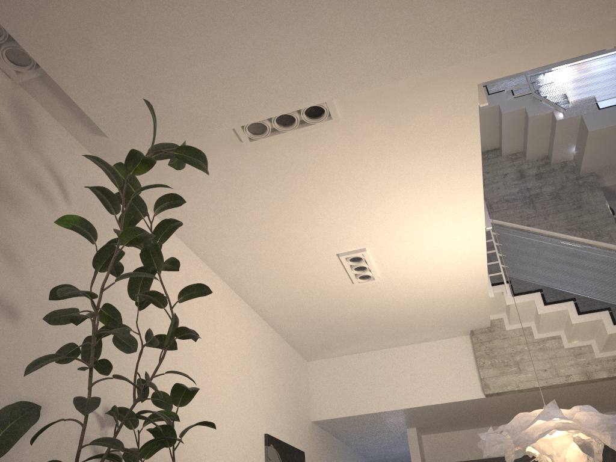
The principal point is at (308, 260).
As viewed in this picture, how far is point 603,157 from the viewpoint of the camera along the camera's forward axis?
6.99 meters

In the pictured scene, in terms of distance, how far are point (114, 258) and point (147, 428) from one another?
5.83ft

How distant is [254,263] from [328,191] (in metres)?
1.24

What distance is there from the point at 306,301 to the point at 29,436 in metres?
3.46

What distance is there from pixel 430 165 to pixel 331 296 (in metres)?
2.19

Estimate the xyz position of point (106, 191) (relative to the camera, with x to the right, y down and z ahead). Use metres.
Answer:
(-0.81, -0.28, 2.15)

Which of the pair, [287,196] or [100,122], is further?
[287,196]

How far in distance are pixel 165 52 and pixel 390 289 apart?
3568mm

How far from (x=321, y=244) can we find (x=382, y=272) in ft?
2.79

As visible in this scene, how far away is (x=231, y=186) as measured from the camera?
3939mm

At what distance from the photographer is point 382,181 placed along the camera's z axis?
13.1 ft

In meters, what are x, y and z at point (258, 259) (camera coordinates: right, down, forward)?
(-0.45, -0.01, 4.89)

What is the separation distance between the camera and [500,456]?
7.87 metres

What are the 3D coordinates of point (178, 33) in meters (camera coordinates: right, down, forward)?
(-0.64, -1.13, 2.65)

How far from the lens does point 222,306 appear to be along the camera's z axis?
16.6 feet

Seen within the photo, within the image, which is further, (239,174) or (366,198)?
(366,198)

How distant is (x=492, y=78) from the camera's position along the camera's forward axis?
319 centimetres

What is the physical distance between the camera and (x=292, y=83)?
2.97 meters

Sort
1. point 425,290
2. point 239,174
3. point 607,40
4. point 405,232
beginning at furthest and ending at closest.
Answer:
point 425,290 → point 405,232 → point 239,174 → point 607,40

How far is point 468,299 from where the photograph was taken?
597cm

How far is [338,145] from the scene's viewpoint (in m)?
3.62

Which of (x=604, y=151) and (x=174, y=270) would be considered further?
(x=604, y=151)

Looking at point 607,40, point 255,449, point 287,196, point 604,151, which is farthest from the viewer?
point 604,151
